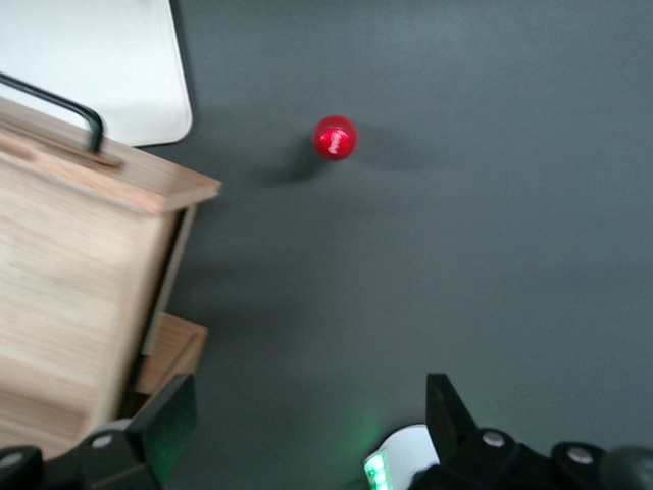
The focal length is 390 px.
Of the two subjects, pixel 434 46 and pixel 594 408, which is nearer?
pixel 434 46

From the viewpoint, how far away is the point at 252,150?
56.3 cm

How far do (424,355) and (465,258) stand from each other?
0.588 feet

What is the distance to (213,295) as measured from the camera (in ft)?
2.047

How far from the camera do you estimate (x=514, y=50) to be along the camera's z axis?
20.94 inches

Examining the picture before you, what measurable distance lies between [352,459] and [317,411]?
123mm

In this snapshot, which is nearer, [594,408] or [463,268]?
[463,268]

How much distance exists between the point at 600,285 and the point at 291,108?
1.843ft

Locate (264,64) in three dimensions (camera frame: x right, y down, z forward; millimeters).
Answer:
(-90, -246, 532)

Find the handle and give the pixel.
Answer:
[63,102]

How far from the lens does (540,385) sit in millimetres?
683

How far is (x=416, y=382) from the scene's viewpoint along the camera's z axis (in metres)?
0.675

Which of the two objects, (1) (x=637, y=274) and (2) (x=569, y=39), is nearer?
(2) (x=569, y=39)

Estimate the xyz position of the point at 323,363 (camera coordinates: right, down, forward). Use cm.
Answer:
(-1.2, 19.9, 66.2)

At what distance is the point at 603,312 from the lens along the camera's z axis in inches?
25.47

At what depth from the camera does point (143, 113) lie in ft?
1.786

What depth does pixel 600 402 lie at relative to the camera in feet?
2.284

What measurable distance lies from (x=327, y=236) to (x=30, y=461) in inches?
20.43
